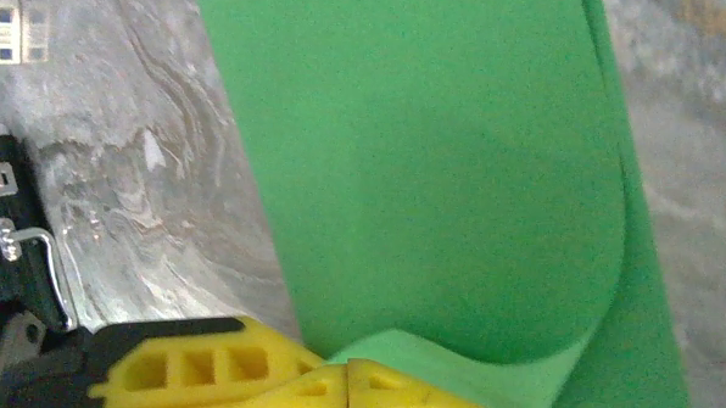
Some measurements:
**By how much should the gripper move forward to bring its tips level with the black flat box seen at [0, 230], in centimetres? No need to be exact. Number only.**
28

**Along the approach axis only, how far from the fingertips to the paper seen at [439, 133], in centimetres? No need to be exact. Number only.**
2

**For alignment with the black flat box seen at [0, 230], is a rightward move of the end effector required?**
nope

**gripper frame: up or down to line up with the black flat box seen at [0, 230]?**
down

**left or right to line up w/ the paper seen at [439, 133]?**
right

